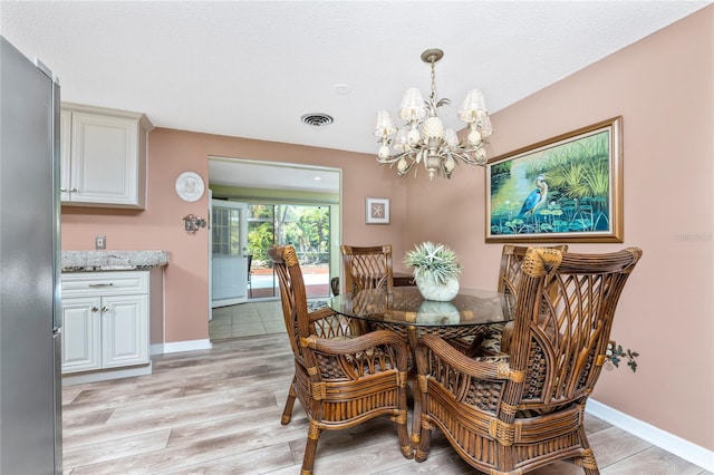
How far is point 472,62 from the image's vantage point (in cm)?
199

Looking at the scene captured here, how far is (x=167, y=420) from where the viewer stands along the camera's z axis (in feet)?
6.25

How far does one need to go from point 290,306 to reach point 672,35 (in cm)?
251

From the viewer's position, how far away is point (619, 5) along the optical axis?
5.07 ft

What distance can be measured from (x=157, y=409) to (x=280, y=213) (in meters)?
4.87

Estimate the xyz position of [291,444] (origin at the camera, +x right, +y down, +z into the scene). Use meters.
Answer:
(-0.36, 1.14, 1.68)

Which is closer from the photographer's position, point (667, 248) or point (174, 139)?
point (667, 248)

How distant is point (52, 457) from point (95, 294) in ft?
6.13

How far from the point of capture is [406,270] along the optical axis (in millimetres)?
4062

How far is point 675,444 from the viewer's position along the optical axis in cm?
162

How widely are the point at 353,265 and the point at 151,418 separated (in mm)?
1739

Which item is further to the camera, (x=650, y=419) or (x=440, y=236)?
(x=440, y=236)

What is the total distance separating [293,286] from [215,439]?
1.09 m

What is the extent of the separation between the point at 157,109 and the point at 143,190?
2.64ft

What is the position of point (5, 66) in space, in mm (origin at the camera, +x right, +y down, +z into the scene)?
(-886, -431, 767)

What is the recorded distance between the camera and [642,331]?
5.88 ft

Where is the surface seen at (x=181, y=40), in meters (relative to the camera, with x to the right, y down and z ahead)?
(-1.03, -1.15, 1.78)

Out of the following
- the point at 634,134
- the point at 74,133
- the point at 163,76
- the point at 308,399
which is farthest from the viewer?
the point at 74,133

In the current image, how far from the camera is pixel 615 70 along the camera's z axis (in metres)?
1.92

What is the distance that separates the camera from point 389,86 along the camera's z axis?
7.46ft

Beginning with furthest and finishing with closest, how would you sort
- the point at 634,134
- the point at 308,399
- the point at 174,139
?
the point at 174,139 > the point at 634,134 > the point at 308,399

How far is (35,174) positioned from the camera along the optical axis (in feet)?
2.94
